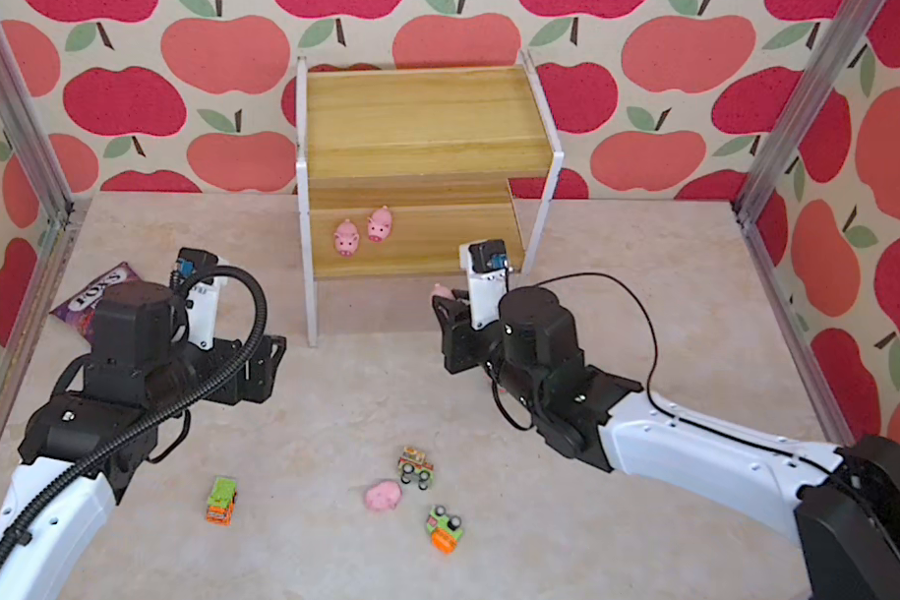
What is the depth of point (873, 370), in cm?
96.3
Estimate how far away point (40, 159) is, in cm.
118.0
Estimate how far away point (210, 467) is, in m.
0.934
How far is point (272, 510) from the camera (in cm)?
90.1
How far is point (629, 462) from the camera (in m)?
0.615
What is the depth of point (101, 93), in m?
1.108
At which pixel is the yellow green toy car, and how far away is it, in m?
(414, 466), 0.903 m
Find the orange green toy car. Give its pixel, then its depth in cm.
(220, 505), 87.5 cm
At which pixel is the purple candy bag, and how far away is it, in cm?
(79, 309), 106.2 cm
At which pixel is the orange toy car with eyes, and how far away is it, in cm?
(445, 529), 85.9 cm
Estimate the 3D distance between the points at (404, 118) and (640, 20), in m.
0.420
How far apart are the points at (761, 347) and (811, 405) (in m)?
0.100
